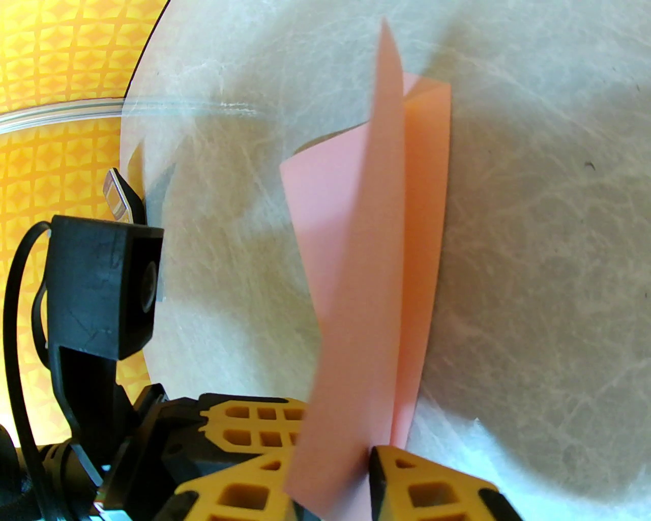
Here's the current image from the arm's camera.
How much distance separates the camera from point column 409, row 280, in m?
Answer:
0.103
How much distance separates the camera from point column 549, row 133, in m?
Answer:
0.064
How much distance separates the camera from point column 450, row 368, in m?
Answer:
0.098
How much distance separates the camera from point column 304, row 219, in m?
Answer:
0.138
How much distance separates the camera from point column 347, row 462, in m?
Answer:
0.079
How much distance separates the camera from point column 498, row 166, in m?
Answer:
0.077
